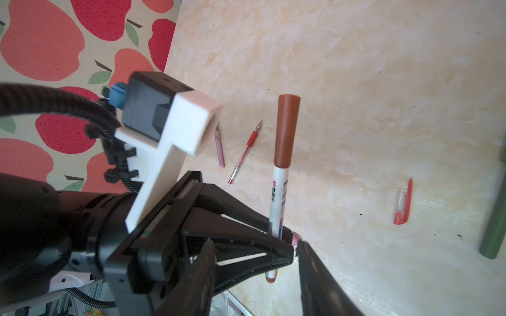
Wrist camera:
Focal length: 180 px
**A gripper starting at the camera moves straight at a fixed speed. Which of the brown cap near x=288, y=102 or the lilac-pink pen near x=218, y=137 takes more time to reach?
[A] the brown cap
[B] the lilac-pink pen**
B

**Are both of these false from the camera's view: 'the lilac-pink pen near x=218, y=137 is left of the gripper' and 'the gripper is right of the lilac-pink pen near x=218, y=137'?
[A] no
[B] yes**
A

